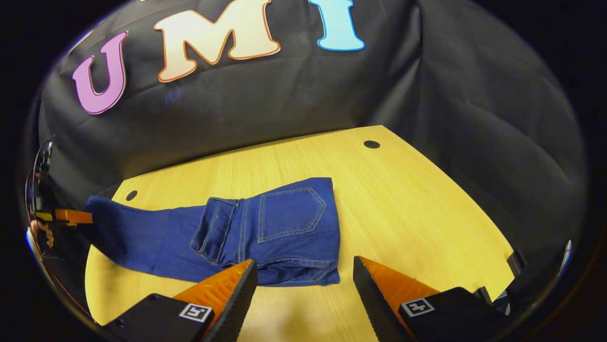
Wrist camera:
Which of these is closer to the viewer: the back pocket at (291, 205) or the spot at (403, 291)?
the spot at (403, 291)

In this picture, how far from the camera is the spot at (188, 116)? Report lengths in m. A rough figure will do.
approx. 0.49m

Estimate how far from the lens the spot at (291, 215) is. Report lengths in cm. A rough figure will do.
approx. 32cm

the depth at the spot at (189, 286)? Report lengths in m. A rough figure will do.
approx. 0.24m

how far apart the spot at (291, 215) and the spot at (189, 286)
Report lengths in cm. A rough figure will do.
approx. 26cm

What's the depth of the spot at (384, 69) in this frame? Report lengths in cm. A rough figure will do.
approx. 58cm

